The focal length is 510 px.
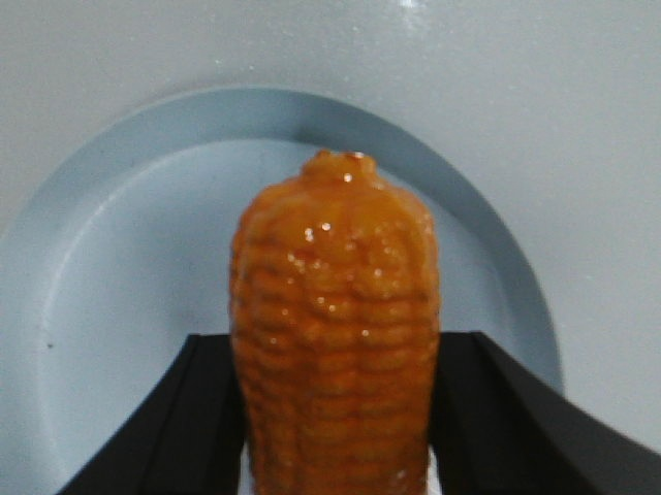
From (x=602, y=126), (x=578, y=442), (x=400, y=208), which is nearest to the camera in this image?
(x=578, y=442)

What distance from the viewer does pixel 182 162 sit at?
0.177m

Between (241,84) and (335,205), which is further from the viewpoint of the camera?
(241,84)

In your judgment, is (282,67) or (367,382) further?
(282,67)

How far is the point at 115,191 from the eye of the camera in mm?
177

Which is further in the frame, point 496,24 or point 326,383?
point 496,24

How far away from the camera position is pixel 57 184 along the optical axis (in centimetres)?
16.9

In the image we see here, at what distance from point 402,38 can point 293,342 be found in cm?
12.6

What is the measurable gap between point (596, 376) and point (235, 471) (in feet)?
0.410

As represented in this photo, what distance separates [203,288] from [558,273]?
4.68 inches

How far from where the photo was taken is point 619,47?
0.552 ft

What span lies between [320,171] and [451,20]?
108 millimetres

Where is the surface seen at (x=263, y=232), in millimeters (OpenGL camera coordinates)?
(-11, 1, -88)

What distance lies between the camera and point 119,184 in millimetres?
177

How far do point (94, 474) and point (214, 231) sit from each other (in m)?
0.111

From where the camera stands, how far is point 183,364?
97mm

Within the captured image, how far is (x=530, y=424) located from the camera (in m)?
0.079

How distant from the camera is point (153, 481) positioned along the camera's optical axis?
0.071 m

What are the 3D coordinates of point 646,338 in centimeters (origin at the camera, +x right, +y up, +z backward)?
(10.3, -3.3, -16.5)

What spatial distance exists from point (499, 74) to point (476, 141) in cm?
2.3

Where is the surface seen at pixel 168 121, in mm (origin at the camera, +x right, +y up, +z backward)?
(-52, 38, -169)

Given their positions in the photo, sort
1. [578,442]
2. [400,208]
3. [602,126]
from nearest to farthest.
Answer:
[578,442] → [400,208] → [602,126]

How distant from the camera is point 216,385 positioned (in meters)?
0.092
